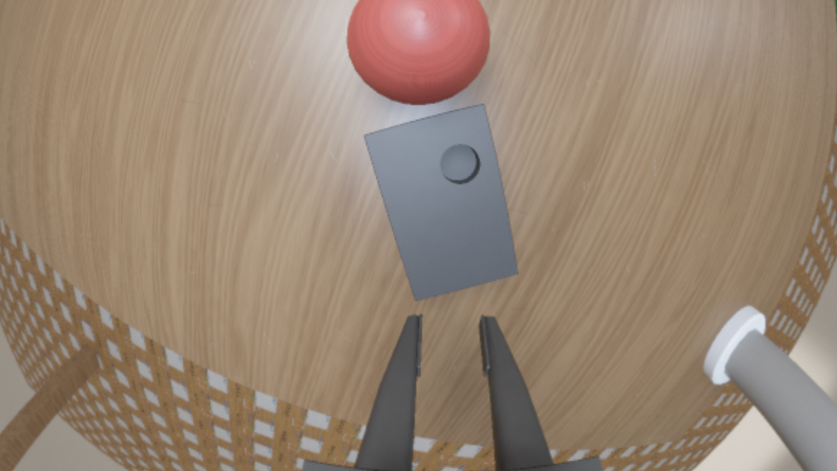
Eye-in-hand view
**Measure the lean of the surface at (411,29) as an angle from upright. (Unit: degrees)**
80 deg.

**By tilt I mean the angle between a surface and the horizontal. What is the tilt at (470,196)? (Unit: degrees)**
0 deg.

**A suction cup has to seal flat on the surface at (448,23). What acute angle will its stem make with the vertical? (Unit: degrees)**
21 deg.

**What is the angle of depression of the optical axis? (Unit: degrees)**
70 deg.

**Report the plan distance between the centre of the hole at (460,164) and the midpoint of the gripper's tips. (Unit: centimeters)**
6 cm.

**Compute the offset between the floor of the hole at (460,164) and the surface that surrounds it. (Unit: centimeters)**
1 cm.

